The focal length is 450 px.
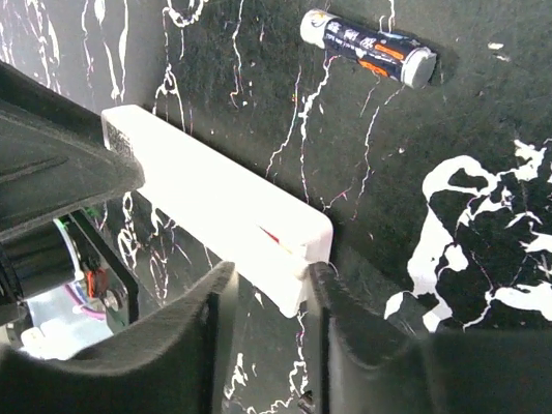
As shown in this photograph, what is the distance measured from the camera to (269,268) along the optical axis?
0.17m

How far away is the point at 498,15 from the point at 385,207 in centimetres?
6.4

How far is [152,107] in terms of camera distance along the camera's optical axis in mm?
240

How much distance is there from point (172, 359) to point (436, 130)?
3.56 inches

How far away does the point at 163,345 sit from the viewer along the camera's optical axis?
0.08 m

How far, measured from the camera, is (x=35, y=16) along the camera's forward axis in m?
0.33

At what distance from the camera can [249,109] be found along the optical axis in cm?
18.1

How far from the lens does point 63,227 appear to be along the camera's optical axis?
39.6 cm

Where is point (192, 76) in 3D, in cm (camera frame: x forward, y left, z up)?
(20.4, 3.7, 5.9)

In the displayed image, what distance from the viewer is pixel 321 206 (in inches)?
6.59

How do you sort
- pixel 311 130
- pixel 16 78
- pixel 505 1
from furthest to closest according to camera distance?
pixel 16 78 → pixel 311 130 → pixel 505 1

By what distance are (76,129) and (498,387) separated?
0.880 feet

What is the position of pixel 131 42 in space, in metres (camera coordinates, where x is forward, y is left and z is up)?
(0.236, 0.075, 0.085)

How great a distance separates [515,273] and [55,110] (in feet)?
0.78

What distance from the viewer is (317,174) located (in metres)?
0.16

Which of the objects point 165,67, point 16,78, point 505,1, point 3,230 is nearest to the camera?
point 505,1

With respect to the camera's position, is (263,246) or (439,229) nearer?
(439,229)

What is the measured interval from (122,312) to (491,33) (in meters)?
0.36

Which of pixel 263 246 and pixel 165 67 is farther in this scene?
pixel 165 67

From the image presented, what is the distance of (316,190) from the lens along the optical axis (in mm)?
168

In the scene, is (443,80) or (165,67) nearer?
(443,80)

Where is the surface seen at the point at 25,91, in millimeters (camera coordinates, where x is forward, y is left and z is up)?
(241, 132, 61)

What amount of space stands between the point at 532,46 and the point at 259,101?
0.10 meters
